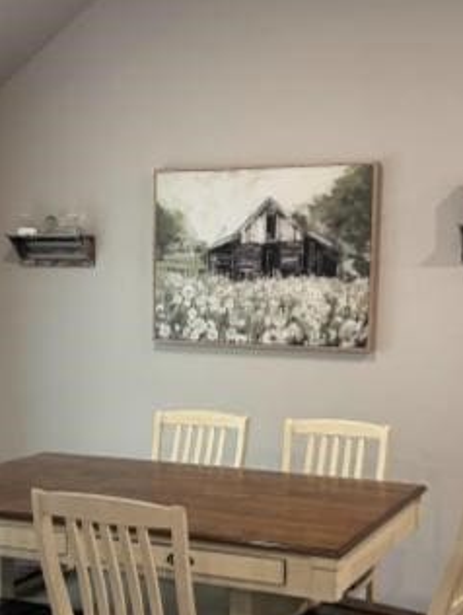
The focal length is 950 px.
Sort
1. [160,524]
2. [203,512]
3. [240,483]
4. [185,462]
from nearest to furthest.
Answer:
1. [160,524]
2. [203,512]
3. [240,483]
4. [185,462]

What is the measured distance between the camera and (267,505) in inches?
105

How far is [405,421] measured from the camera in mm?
3776

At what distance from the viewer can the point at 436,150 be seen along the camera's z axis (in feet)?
12.3

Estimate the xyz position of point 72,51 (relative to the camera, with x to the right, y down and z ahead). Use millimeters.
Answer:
(-733, -1176, 4435)

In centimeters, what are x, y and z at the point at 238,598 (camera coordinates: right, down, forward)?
(2, 77, 248)

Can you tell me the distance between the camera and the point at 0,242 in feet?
15.2

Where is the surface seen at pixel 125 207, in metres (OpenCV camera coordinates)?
(-0.48, -0.45, 4.33)

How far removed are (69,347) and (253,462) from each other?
107 cm

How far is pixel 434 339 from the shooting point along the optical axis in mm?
3727

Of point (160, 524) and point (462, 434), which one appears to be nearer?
point (160, 524)

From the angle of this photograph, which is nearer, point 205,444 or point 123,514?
point 123,514

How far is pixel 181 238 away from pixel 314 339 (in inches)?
29.5

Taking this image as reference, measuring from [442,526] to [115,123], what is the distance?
2.27 metres

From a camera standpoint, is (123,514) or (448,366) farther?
(448,366)

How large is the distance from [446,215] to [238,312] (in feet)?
3.11

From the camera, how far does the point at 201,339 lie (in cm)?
413

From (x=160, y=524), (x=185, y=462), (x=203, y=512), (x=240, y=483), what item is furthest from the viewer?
(x=185, y=462)

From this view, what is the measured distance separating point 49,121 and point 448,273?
6.62 feet

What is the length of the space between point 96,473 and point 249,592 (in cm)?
85

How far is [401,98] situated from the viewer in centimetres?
380

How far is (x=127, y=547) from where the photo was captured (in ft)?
6.89

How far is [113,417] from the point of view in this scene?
14.3 ft
